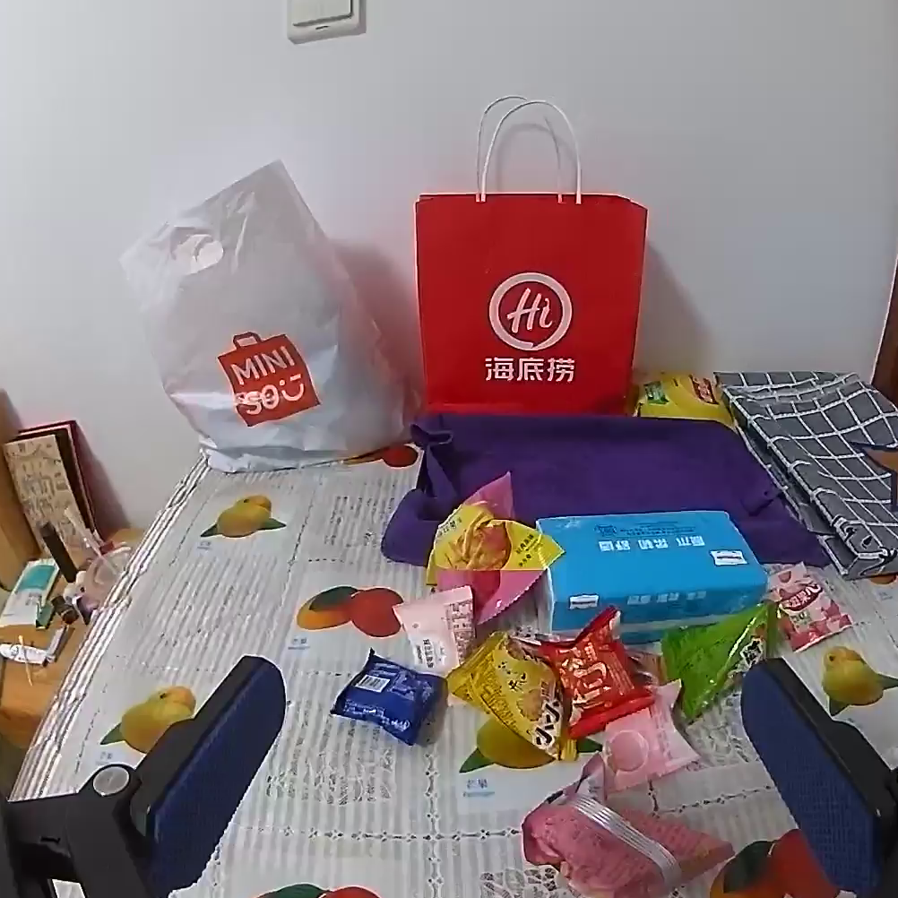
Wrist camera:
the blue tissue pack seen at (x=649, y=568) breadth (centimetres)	9
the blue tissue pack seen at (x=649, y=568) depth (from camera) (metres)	0.36
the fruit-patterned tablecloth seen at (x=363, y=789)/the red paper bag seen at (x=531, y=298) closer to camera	fruit-patterned tablecloth
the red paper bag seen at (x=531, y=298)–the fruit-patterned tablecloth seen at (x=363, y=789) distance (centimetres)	46
